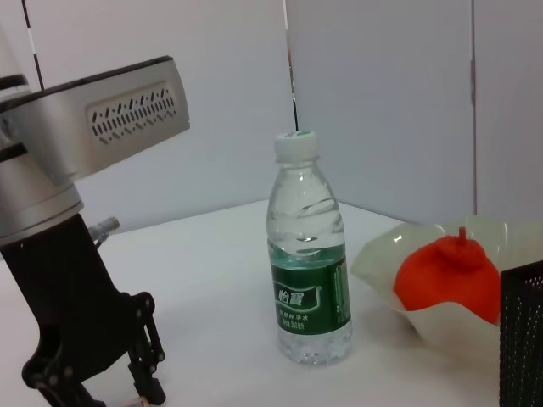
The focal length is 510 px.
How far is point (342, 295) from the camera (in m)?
0.396
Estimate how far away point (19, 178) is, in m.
0.265
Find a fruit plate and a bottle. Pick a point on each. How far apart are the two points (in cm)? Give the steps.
Fruit plate: pixel (447, 326), depth ≈ 36.2 cm
Bottle: pixel (306, 237), depth ≈ 37.6 cm
Offset across the image ≈ 11.5 cm
Depth offset = 37.6 - 36.2 = 1.4 cm
Distance = √(offset across the image² + depth offset²) = √(11.5² + 1.4²) = 11.6 cm
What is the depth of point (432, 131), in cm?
64.1
